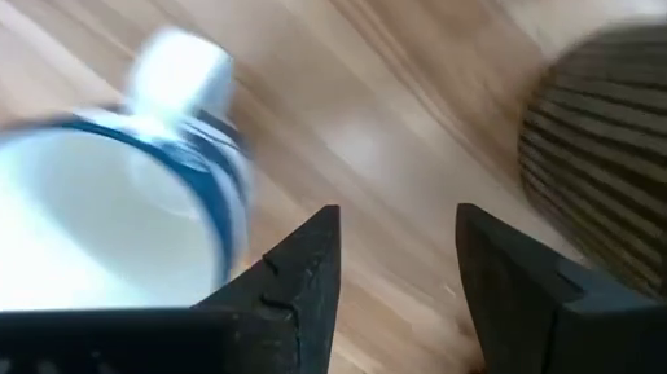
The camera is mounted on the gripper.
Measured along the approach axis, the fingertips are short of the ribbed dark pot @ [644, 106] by 50 mm.
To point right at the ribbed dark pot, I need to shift 90 mm right and 19 mm up.
